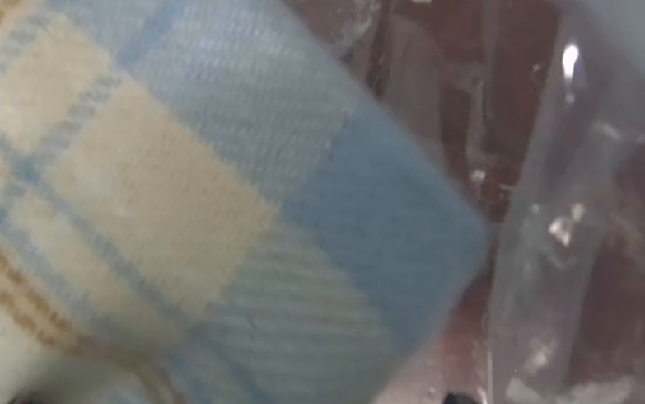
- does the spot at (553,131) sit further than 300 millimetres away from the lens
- no
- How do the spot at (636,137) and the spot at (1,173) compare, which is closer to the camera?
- the spot at (1,173)
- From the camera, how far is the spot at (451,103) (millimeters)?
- 158 millimetres
